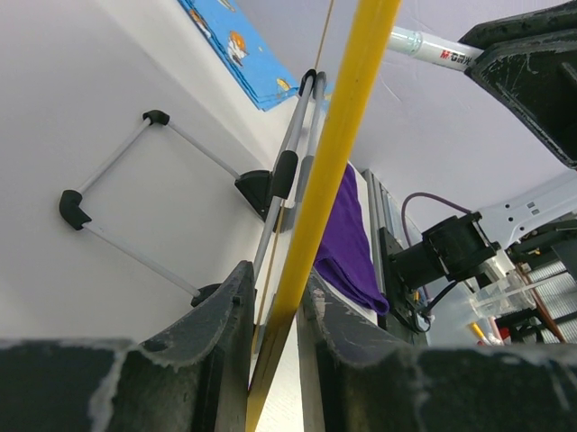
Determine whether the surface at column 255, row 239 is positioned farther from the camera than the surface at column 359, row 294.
No
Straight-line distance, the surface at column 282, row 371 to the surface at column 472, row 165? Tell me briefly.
Estimated: 70.0cm.
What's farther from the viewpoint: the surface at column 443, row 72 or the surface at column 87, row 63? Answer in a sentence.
That's the surface at column 443, row 72.
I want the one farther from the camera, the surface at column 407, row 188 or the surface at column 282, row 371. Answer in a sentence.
It would be the surface at column 407, row 188.
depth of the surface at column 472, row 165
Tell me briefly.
83.6cm, roughly.
